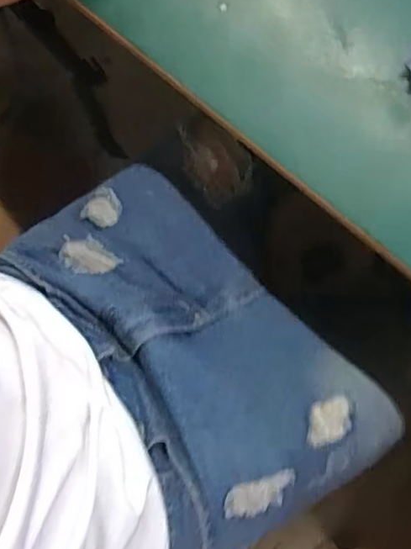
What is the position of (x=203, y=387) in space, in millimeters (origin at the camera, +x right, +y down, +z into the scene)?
(3, 86, 469)

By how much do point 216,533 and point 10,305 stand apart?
0.23 meters

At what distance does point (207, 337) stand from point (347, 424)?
14.1 cm

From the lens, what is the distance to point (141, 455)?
1.391ft

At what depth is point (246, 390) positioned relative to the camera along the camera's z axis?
47.4cm

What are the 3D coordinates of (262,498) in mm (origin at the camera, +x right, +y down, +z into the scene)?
(50, 171, 459)

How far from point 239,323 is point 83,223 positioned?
6.60 inches

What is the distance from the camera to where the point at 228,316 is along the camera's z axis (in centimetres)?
50.3

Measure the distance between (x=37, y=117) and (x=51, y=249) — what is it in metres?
0.59

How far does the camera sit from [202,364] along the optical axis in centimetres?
47.7

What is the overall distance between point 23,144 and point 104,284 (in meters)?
0.62

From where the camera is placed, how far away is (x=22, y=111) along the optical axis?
0.99 meters

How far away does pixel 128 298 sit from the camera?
0.49 meters

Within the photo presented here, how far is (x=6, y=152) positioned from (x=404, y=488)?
0.92m

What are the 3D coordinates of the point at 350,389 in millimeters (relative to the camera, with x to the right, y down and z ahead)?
(132, 98, 491)

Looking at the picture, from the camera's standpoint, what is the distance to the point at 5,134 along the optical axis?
99.5 cm

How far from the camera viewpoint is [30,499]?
1.224 feet

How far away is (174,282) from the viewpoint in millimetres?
505
